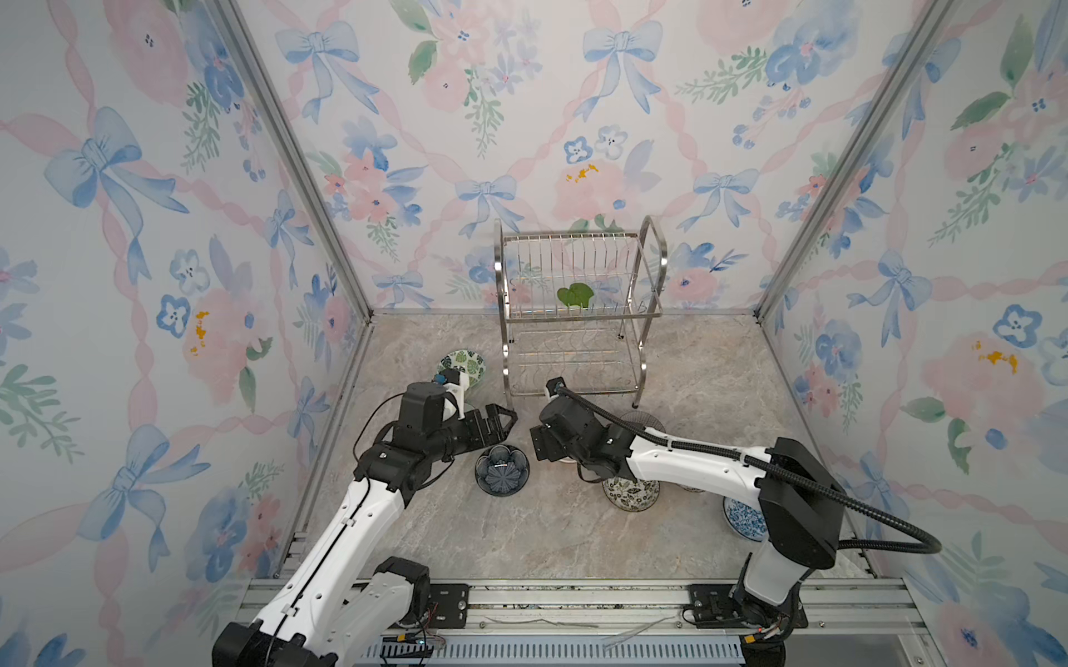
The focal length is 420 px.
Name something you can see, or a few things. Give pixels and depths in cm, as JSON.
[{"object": "stainless steel dish rack", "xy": [573, 304], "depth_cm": 85.7}, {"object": "green leaf-shaped dish", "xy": [577, 294], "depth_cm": 88.1}, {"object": "dark blue flower bowl", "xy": [502, 469], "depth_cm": 90.8}]
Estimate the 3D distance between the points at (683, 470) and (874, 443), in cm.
58.7
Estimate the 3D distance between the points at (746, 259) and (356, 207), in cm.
101.8
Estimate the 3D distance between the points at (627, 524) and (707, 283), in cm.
72.3
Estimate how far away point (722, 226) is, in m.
1.05
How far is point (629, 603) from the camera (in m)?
0.77
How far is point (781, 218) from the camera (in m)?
1.03
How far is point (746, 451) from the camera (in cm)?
50.3
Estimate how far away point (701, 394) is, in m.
1.05
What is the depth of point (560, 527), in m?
0.85
